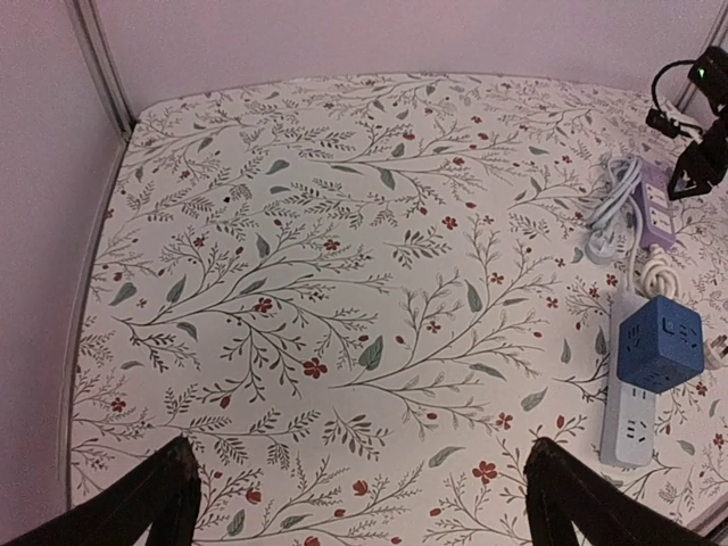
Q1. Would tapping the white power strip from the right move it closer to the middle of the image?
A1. yes

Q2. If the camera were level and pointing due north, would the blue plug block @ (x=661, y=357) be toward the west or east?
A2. east

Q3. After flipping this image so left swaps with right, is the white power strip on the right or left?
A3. left

